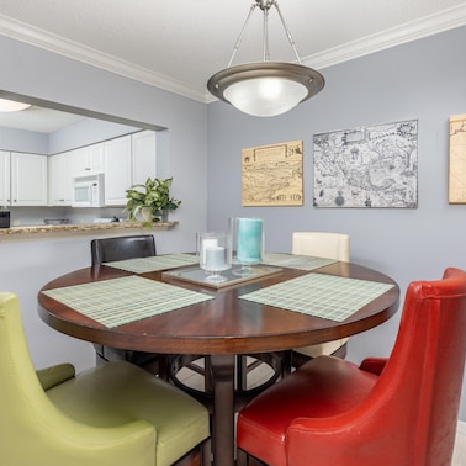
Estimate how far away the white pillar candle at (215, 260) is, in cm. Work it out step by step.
Edges: (215, 246), (215, 272)
Physical size ≈ 10.7 cm
Size in pixels = 272 - 246 = 26 px
Focal length ≈ 330 px
Depth = focal length × physical size / size in pixels = 330 × 10.7 / 26 = 135.8 cm
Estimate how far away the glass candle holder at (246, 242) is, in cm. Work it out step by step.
Edges: (247, 217), (247, 274)
Physical size ≈ 26.2 cm
Size in pixels = 274 - 217 = 57 px
Depth = focal length × physical size / size in pixels = 330 × 26.2 / 57 = 151.7 cm
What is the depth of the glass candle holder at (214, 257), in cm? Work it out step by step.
Edges: (212, 232), (216, 282)
Physical size ≈ 21.9 cm
Size in pixels = √((216 - 212)² + (282 - 232)²) = 50 px
Depth = focal length × physical size / size in pixels = 330 × 21.9 / 50 = 144.5 cm
